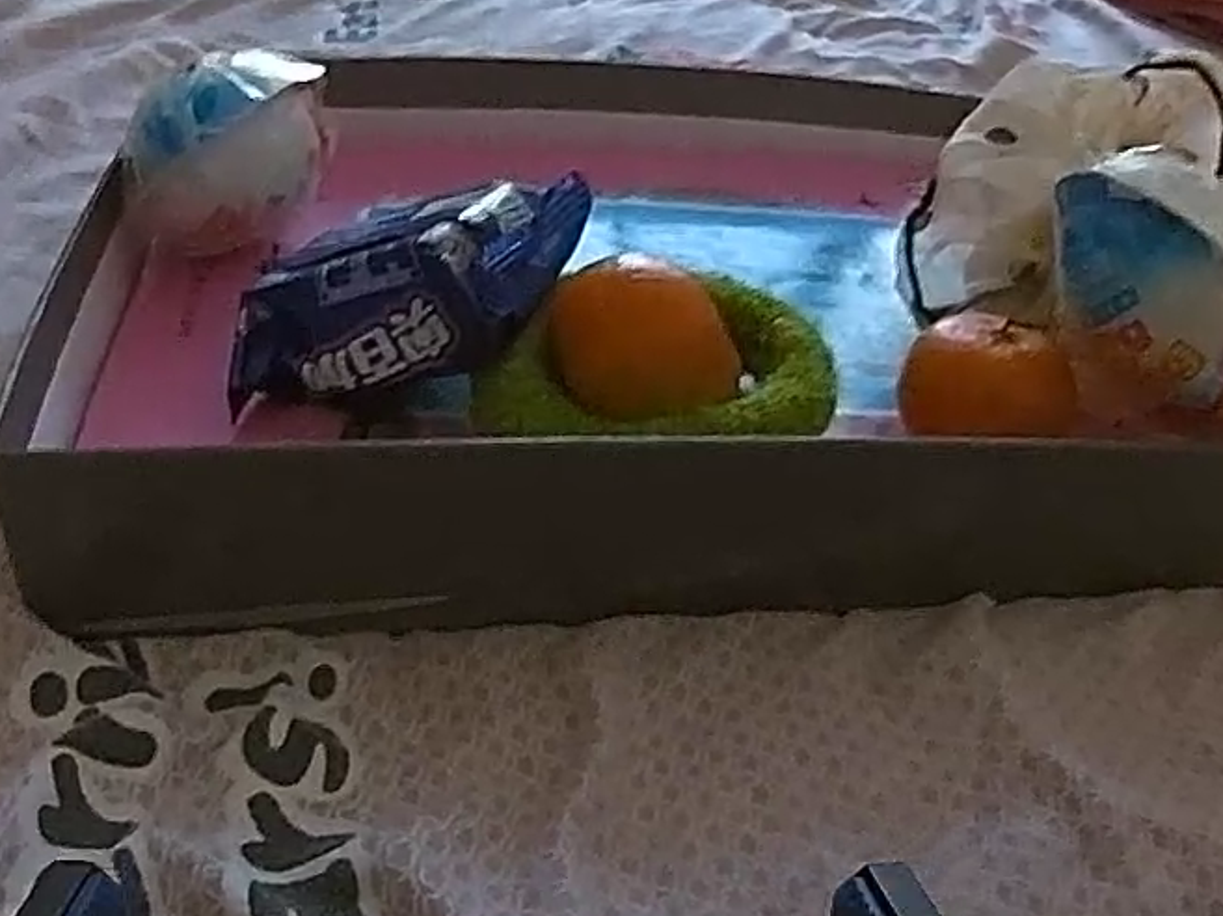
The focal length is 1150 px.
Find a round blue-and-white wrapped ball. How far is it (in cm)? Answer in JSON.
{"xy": [226, 157], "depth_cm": 25.4}
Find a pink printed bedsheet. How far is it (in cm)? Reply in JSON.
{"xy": [695, 753], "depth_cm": 17.3}
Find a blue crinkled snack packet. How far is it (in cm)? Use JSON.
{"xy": [406, 304], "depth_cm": 21.0}
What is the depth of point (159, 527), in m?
0.179
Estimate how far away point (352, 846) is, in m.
0.155
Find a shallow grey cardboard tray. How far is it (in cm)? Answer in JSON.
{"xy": [695, 535], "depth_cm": 18.9}
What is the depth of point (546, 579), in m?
0.192
